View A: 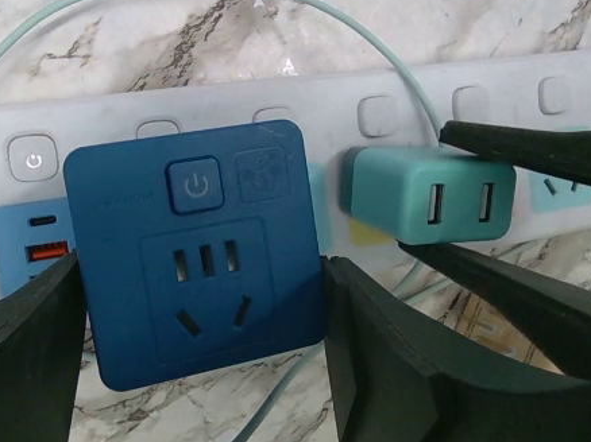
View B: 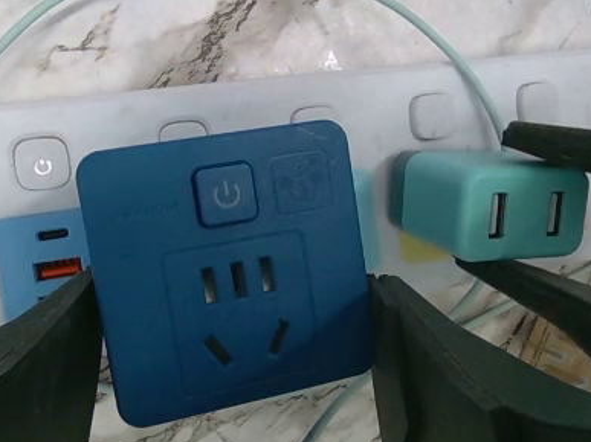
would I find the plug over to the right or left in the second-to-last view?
right

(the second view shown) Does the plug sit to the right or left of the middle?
right

